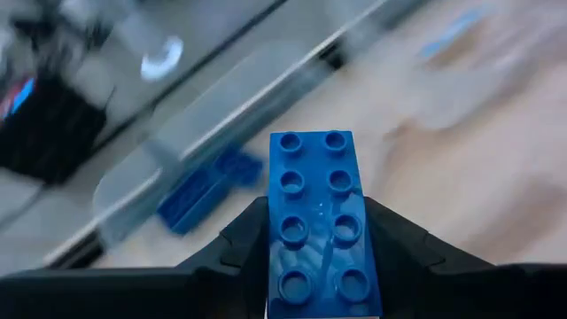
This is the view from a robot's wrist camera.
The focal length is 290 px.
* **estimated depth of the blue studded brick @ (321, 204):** 3.7 inches.
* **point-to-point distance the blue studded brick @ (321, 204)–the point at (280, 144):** 1.1 inches.
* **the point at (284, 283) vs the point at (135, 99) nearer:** The point at (284, 283).
